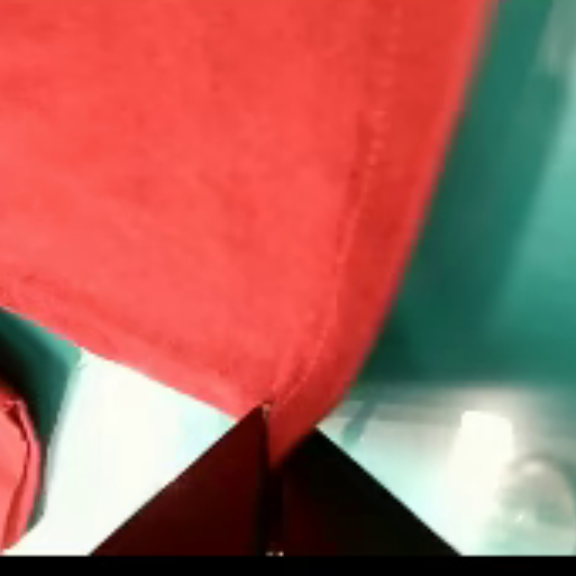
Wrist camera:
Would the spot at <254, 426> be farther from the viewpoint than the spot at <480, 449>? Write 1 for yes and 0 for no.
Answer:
0
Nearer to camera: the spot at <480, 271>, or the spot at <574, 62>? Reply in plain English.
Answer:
The spot at <574, 62>, it seems.
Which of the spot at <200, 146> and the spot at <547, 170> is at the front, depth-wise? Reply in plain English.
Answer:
The spot at <547, 170>, I think.
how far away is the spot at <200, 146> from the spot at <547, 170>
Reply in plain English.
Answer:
Looks like 7.1 cm.
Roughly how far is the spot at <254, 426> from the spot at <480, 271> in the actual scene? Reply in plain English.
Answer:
Close to 5.4 cm.
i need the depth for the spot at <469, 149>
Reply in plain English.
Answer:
14.5 cm, roughly.
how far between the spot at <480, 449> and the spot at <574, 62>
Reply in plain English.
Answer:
Best guess: 8.8 cm.
